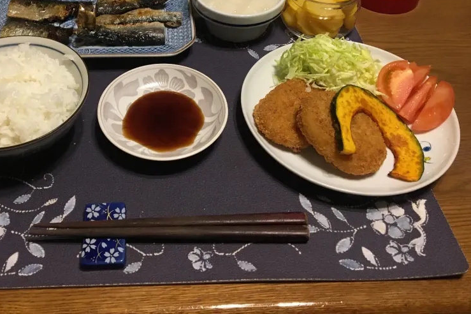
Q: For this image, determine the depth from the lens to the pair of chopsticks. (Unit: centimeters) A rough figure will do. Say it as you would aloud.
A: forty-one centimetres
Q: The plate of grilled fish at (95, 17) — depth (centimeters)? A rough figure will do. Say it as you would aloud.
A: fifty-nine centimetres
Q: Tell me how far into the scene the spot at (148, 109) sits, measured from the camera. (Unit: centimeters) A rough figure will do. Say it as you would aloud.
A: fifty-one centimetres
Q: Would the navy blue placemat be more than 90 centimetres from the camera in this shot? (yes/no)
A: no
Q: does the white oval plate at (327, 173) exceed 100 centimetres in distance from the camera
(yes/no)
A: no
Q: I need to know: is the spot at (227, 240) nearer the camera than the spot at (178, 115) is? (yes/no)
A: yes
